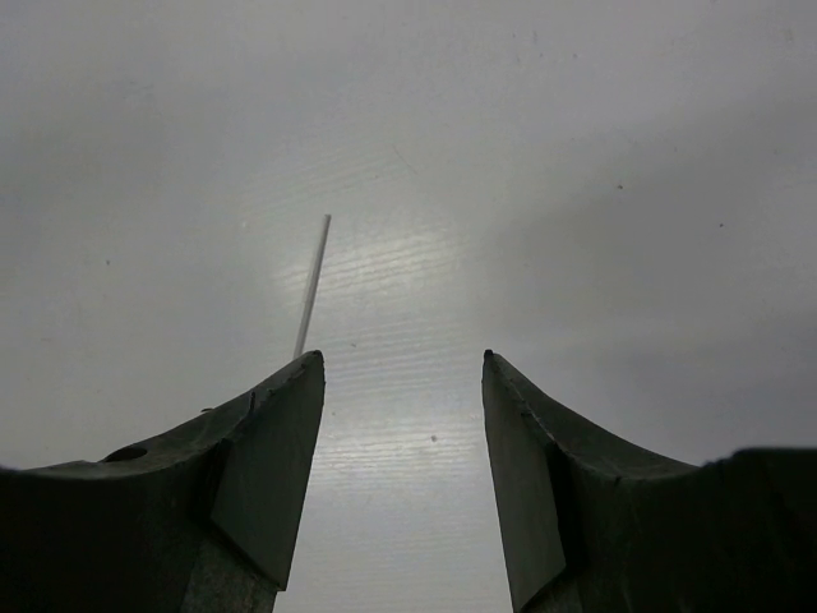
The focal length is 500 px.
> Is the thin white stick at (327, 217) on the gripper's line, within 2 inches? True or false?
False.
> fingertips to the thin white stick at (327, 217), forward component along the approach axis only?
5.5 inches.
